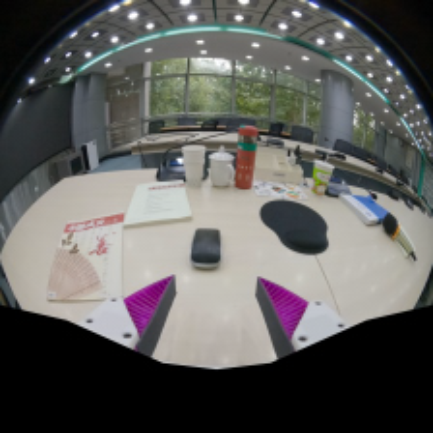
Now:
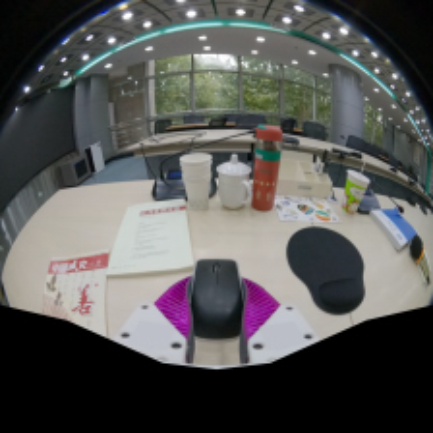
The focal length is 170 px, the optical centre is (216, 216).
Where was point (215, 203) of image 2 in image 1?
[207, 183]
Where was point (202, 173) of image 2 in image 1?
[198, 158]
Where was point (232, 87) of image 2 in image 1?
[226, 91]
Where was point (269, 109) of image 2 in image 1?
[261, 113]
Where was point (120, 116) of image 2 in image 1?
[115, 116]
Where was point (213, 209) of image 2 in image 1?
[205, 187]
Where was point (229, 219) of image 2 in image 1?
[217, 193]
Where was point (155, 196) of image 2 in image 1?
[159, 178]
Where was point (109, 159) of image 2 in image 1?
[103, 157]
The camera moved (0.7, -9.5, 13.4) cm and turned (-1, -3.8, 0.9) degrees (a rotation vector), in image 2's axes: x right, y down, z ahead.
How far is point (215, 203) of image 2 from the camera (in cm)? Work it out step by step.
In image 1: (207, 183)
Lens distortion: small
Corrected for the turn = (207, 183) rotated by (1, 3.8, -0.9) degrees = (218, 180)
Parallax in y = 180 − 203 = -23 px
Pixels from centre = 180 − 216 = -36 px
Depth = (focal length × move down − pixels from centre × move ahead) ÷ parallax = (170 × (-9.5) − (-36) × 13.4) ÷ (-23) = (-1615 − (-482.4)) ÷ (-23) = -1132.6 ÷ (-23) = 49.2 cm
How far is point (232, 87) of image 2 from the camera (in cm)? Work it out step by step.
In image 1: (226, 91)
Lens distortion: too large to triangulate
Depth by eye ≈ 379.4 cm
